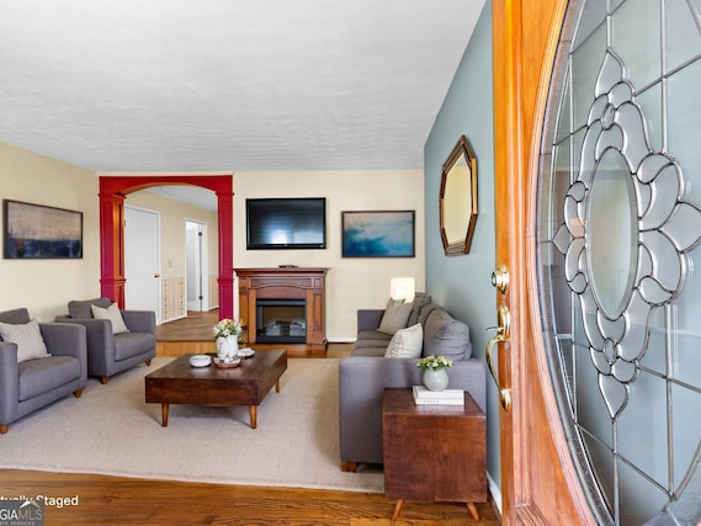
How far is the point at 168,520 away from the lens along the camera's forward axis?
6.13 feet

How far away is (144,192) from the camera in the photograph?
691 cm

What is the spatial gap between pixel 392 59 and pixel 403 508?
2.65 m

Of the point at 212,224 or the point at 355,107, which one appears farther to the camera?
the point at 212,224

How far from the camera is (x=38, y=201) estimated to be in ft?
15.2

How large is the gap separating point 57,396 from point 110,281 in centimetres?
276

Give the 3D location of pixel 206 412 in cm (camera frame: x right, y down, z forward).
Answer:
(-113, 117, 316)

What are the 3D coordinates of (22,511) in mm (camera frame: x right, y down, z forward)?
(-1581, 1202, 1959)

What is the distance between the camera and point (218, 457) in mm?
2436

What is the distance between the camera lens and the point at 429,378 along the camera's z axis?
1.94m

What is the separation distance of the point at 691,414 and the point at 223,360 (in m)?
3.07

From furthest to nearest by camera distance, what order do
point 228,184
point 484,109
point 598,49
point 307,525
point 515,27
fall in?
point 228,184, point 484,109, point 307,525, point 515,27, point 598,49

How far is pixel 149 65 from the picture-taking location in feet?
8.92

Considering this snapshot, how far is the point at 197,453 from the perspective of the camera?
2484 mm

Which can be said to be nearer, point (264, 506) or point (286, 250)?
point (264, 506)

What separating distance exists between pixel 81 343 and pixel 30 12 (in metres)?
2.53

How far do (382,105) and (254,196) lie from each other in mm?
2893

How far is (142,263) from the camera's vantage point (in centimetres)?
705

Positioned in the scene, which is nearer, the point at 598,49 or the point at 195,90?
the point at 598,49

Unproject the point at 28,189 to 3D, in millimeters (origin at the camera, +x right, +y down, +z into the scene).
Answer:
(-3568, -822, 4505)

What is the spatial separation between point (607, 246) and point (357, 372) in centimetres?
175

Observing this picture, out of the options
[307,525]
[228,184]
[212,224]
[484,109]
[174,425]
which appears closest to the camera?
[307,525]

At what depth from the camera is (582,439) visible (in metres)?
0.65
